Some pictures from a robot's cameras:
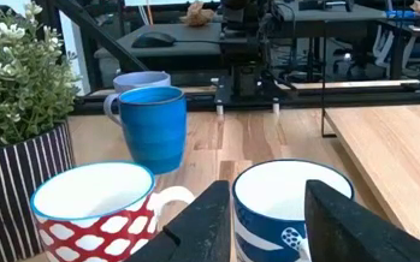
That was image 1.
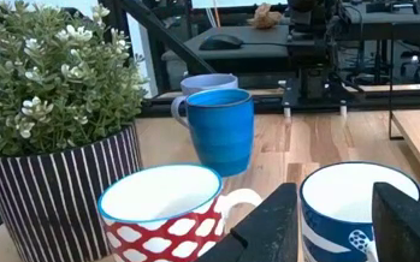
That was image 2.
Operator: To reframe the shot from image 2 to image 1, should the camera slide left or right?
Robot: right
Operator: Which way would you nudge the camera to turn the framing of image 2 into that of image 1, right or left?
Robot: right
